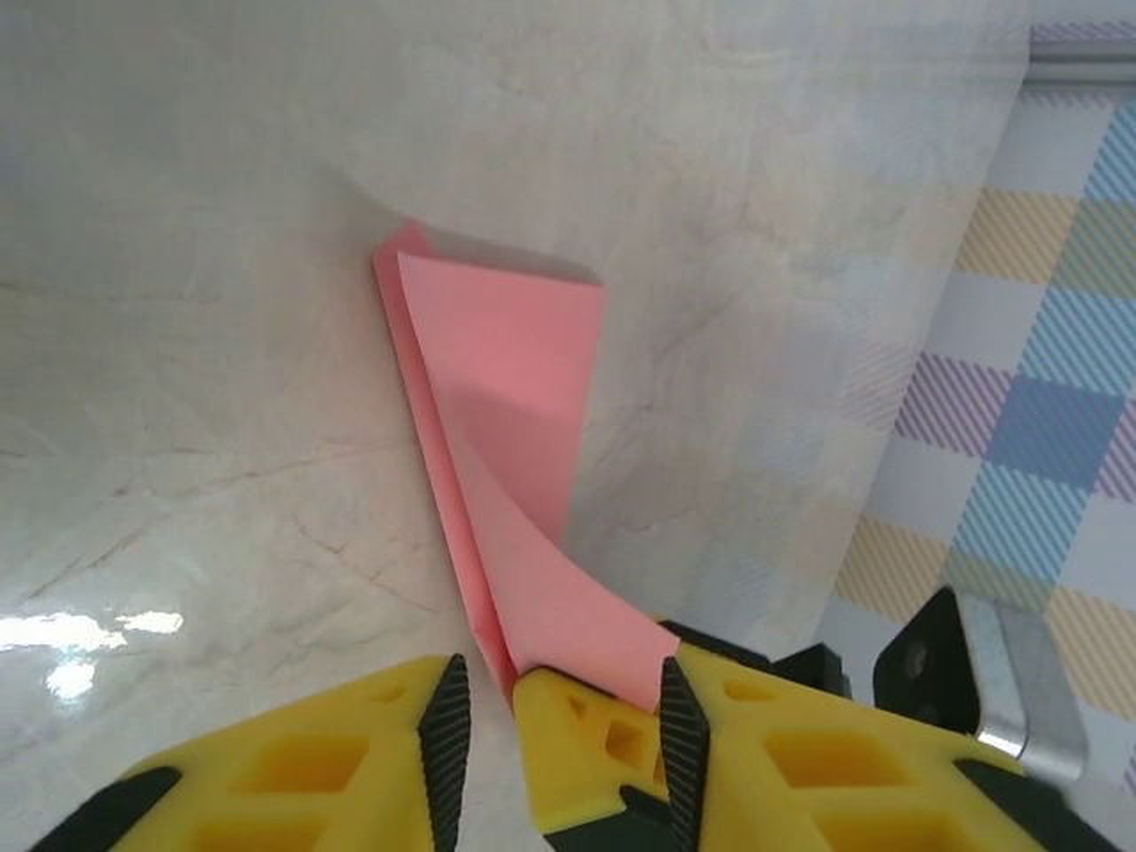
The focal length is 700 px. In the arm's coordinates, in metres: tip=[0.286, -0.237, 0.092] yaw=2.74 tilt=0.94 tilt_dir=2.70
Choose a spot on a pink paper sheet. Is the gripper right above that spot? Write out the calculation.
Pink paper sheet: pixel (494, 347)
Spot straight below the gripper: (246, 509)
Offset right in the picture ≈ 0.068 m
Offset up in the picture ≈ 0.011 m
Picture right, in the arm's axes = (cos(yaw), sin(yaw)) = (cos(2.74), sin(2.74)) = (-0.920, 0.391)
Picture up, in the arm's axes = (-sin(yaw), cos(yaw)) = (-0.391, -0.920)
Move = offset right * picture right + offset up * picture up = 0.068 * (-0.920, 0.391) + 0.011 * (-0.391, -0.920) = (-0.067, 0.016) m
Goal = tip + move = (0.286, -0.237) + (-0.067, 0.016) = (0.219, -0.221) m
Length of the move = sqrt((-0.067)^2 + 0.016^2) = 0.069 m
Lined up (within 0.02 m)? 0.069 >= 0.02, so no
